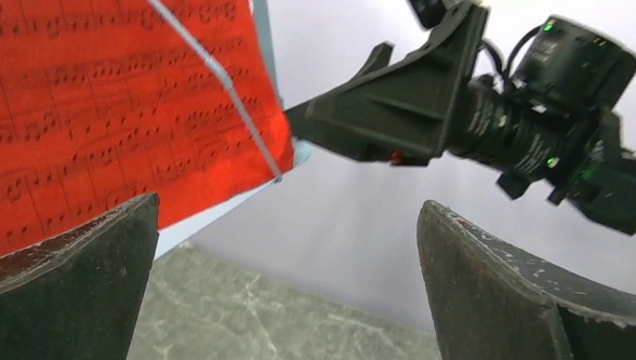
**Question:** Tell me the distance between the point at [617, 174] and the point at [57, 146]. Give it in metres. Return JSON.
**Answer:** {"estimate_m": 0.361}

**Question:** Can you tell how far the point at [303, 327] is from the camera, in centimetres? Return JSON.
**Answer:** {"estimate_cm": 84.7}

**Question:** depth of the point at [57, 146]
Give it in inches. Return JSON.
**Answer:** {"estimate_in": 8.2}

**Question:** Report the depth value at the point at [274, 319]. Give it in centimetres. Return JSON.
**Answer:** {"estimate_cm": 86.1}

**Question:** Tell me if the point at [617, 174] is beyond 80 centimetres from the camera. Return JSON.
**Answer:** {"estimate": false}

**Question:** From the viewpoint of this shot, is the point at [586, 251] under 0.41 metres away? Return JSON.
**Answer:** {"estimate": false}

